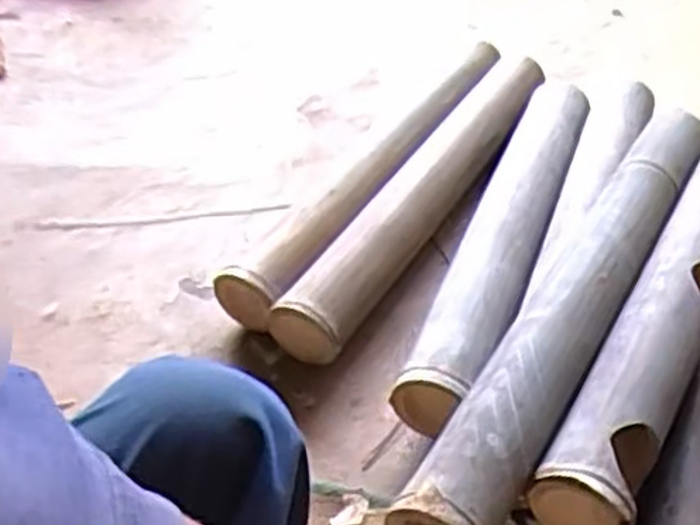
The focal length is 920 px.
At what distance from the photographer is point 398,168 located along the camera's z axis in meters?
1.056

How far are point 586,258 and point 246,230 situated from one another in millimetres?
453

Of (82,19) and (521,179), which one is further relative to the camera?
(82,19)

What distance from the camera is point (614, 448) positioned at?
67.3cm

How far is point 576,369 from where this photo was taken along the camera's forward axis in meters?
0.725

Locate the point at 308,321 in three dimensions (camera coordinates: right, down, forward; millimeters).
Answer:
(-38, 54, 864)

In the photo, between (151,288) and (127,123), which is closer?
(151,288)

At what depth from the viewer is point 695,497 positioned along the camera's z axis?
70.1 cm

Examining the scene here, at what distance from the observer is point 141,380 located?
1.467 feet

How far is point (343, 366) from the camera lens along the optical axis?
0.876 meters

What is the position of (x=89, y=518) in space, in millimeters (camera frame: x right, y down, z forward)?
(-55, 54, 202)

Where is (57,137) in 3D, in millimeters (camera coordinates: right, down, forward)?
(-406, -174, 1296)

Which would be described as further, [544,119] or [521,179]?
[544,119]

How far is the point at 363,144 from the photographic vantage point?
1.194 meters

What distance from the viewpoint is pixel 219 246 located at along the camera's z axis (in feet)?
3.474

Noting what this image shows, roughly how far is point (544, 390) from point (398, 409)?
6.45 inches

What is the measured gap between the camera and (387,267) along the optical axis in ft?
3.142

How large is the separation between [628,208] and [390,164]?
302mm

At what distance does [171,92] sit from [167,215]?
0.301m

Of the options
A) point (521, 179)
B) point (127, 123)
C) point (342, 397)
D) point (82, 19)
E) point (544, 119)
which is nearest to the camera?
point (342, 397)

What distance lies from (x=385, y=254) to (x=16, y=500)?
769 mm

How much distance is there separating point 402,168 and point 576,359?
1.270ft

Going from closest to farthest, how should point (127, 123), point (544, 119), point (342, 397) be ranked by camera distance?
point (342, 397) < point (544, 119) < point (127, 123)
